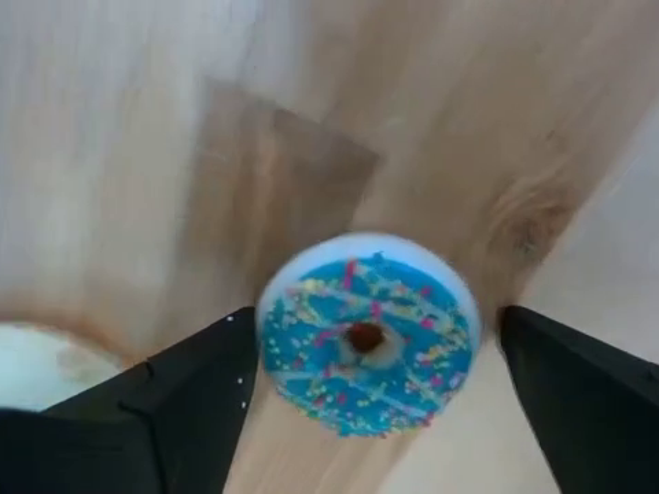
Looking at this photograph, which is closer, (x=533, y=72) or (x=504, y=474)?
(x=533, y=72)

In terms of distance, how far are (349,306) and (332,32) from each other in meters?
0.052

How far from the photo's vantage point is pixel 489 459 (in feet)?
0.398

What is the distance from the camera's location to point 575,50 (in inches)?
3.13

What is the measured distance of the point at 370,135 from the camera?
9.0cm

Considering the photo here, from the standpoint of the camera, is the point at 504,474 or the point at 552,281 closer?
the point at 552,281

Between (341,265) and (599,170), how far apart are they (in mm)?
56

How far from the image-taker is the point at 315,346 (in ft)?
0.303

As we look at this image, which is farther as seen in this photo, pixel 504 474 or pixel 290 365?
pixel 504 474

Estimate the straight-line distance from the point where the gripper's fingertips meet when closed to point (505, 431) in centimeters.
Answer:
4.5

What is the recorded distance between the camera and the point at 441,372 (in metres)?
0.090

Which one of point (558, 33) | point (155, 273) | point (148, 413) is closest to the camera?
point (148, 413)

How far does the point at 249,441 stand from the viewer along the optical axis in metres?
0.128

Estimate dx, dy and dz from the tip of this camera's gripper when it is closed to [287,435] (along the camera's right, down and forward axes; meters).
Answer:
(-0.026, 0.033, 0.016)

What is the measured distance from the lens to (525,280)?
0.099 meters

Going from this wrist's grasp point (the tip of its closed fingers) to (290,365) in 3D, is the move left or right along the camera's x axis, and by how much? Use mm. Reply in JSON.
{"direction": "left", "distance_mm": 22}

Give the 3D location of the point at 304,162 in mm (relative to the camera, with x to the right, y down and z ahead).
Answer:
(-5, -18, 93)

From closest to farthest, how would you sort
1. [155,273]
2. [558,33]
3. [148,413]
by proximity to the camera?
[148,413], [558,33], [155,273]

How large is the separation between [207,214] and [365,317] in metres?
0.042

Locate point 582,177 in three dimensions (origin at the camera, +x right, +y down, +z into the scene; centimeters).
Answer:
(5.2, -1.4, 8.9)

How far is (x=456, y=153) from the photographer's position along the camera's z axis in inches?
3.52

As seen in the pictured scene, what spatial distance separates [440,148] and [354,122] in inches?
0.71

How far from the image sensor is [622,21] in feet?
0.253

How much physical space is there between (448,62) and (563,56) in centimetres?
2.1

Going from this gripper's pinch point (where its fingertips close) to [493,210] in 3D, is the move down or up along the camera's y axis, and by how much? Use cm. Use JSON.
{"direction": "up", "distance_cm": 2.8}

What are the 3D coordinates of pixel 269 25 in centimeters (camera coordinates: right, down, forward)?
(-1.1, -4.1, 8.4)
